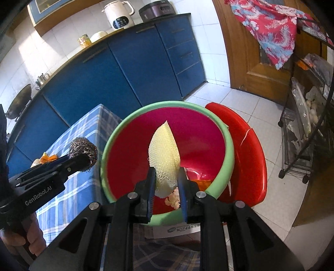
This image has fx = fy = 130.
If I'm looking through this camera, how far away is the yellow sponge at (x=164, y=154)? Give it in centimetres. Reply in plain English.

The camera sees the yellow sponge at (x=164, y=154) at a depth of 12.7 centimetres.

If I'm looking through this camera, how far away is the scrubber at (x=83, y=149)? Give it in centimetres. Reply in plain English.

The camera sees the scrubber at (x=83, y=149) at a depth of 15.0 centimetres.

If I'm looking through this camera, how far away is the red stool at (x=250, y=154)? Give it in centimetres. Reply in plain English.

The camera sees the red stool at (x=250, y=154) at a depth of 20.1 centimetres.

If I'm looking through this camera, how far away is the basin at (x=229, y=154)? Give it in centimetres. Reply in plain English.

The camera sees the basin at (x=229, y=154) at a depth of 15.2 centimetres.

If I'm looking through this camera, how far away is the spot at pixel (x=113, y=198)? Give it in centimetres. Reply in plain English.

The camera sees the spot at pixel (x=113, y=198) at a depth of 17.8 centimetres.

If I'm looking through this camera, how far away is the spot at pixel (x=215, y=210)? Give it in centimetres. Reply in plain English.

The camera sees the spot at pixel (x=215, y=210) at a depth of 6.2 centimetres.

